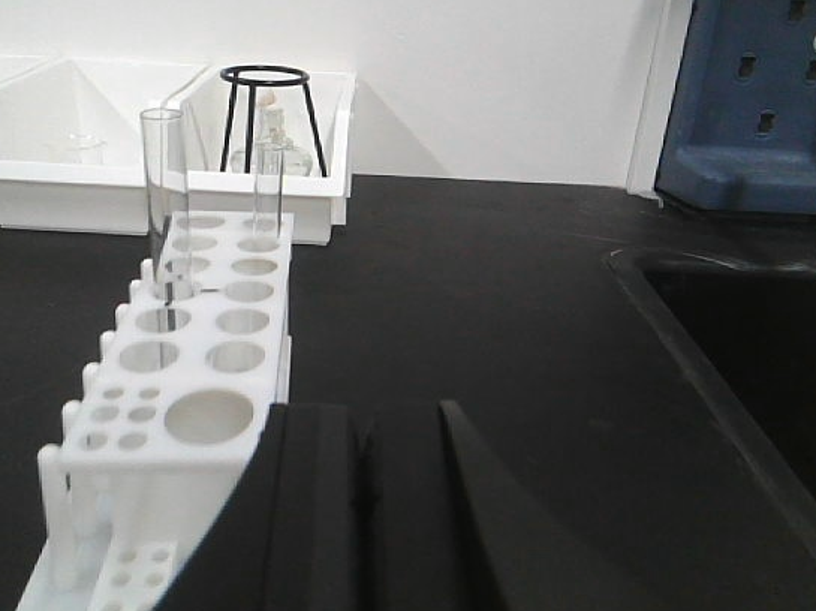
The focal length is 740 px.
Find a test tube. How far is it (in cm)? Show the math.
Position in the image: (165, 154)
Endpoints: (159, 108), (177, 298)
Size in the image = sqrt((177 - 159)^2 + (298 - 108)^2) = 191 px
Physical size: about 8.6 cm
Depth = focal length * physical size / size in the image = 740 * 8.6 / 191 = 33.3 cm
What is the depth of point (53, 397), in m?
0.424
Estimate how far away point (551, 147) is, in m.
0.825
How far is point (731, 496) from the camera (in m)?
0.376
